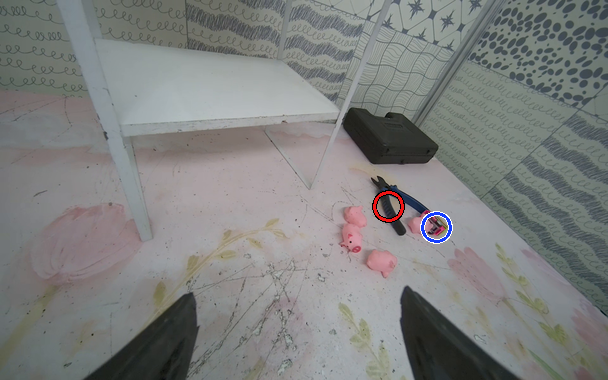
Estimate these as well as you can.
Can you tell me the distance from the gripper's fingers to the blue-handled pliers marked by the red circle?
39.6 cm

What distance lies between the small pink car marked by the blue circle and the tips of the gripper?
44.4 cm

